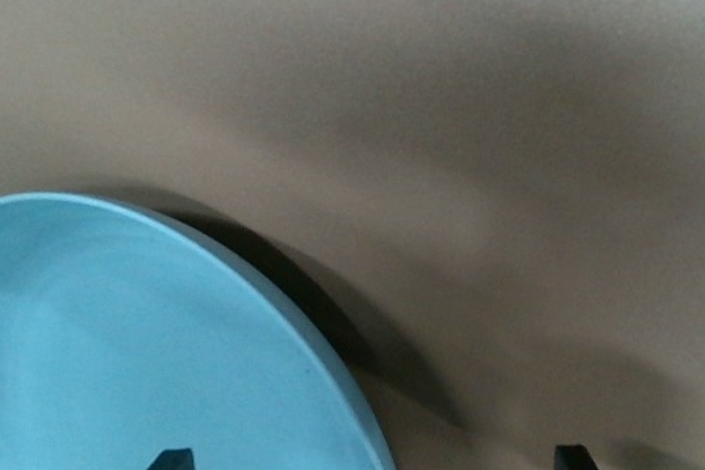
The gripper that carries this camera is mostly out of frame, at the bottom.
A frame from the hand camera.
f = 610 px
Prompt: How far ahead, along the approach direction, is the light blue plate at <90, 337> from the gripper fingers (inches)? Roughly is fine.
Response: 2 inches.

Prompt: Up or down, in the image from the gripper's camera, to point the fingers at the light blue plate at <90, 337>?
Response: Up.

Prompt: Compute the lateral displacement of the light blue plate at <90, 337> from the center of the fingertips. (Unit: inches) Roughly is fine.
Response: Left by 4 inches.

